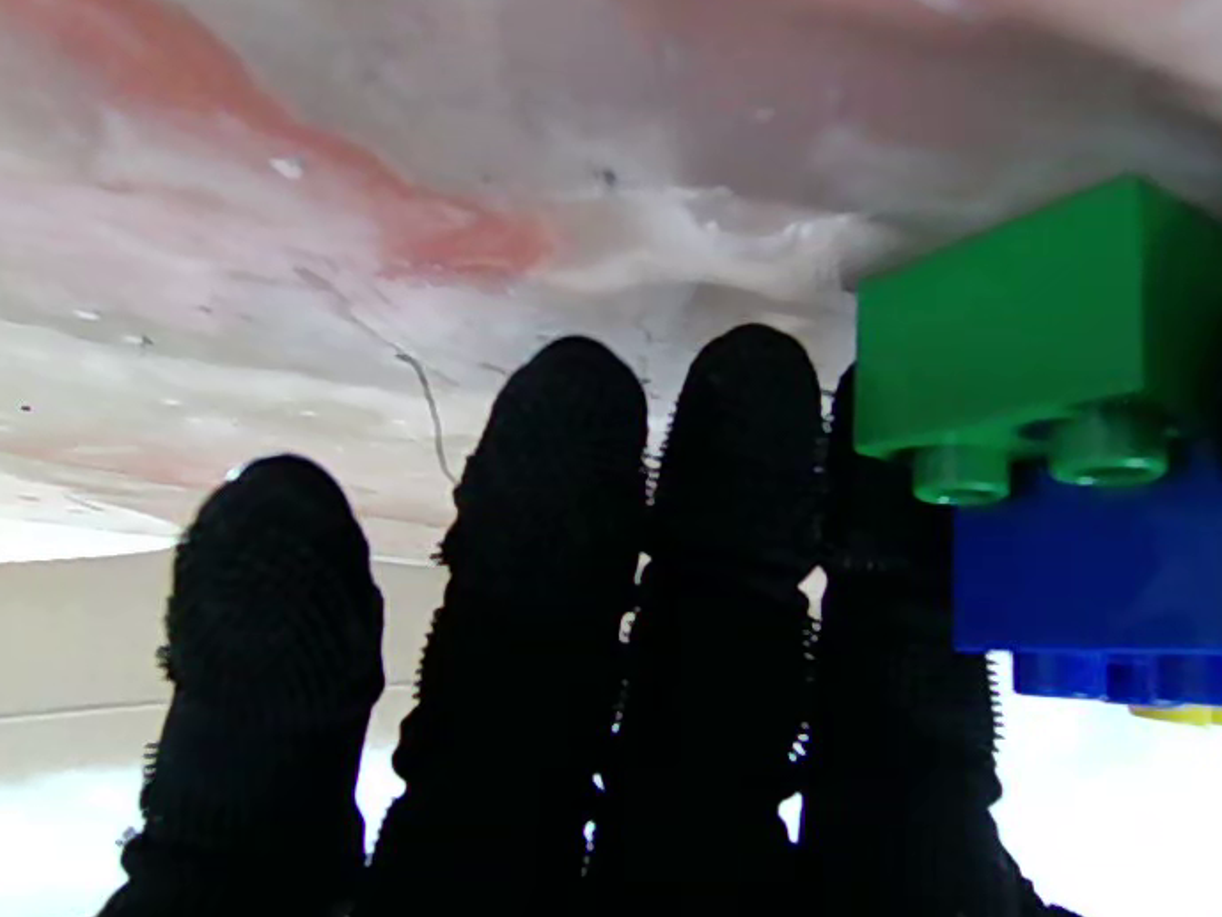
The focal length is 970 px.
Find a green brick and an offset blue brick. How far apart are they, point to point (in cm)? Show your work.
Green brick: pixel (1031, 336), depth ≈ 8.4 cm
Offset blue brick: pixel (1127, 584), depth ≈ 8.9 cm
Difference across the image ≈ 2.5 cm
Depth difference = 8.9 - 8.4 = 0.5 cm
Distance = sqrt(difference across the image^2 + depth difference^2) = sqrt(2.5^2 + 0.5^2) = 2.5 cm
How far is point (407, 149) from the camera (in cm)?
8.7
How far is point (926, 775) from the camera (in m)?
0.101
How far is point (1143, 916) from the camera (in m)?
0.549
